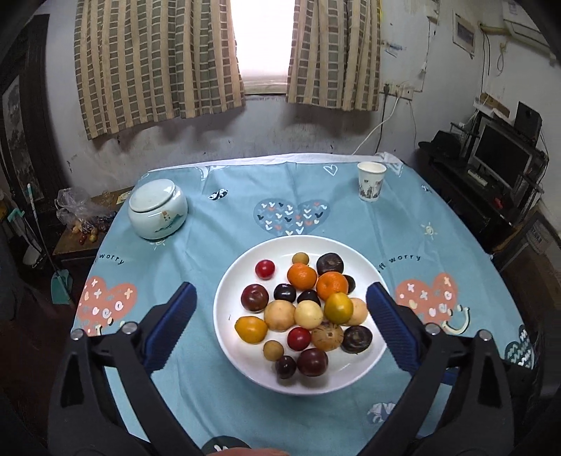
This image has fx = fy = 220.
Can you tell me which is farther away, pixel (243, 145) or pixel (124, 266)? Answer: pixel (243, 145)
What distance is pixel (378, 105) from the camera at in centimeters? Digits only. Answer: 87.0
Pixel (163, 143) is further than pixel (402, 327) by how much in centimeters? Digits only. Answer: 88.5
From where this photo was taken, how far away is pixel (309, 299) in centimeters? Digits only. Answer: 28.0
